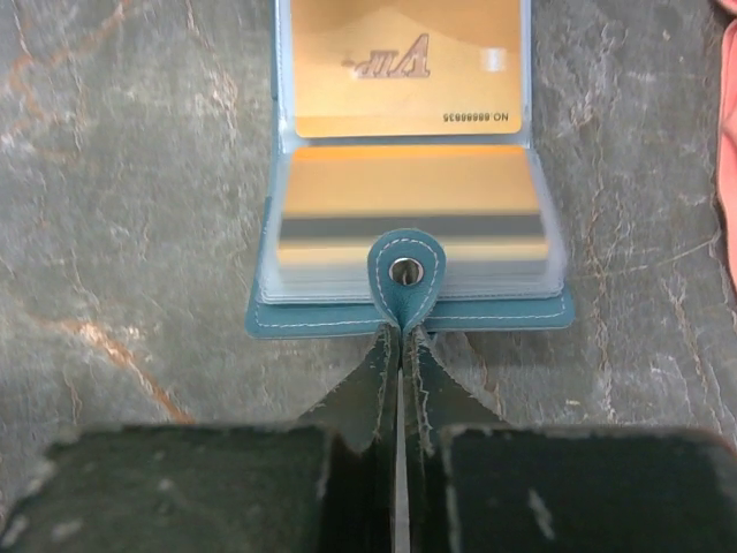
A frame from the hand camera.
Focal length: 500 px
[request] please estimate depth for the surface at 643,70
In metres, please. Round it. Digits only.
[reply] 0.20
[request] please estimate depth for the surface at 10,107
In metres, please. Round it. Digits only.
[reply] 0.20
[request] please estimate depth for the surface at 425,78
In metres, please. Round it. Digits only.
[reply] 0.18
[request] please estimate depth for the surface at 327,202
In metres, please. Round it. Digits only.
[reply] 0.17
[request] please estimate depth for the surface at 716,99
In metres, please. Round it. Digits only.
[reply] 0.20
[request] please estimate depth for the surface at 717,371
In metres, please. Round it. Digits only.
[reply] 0.19
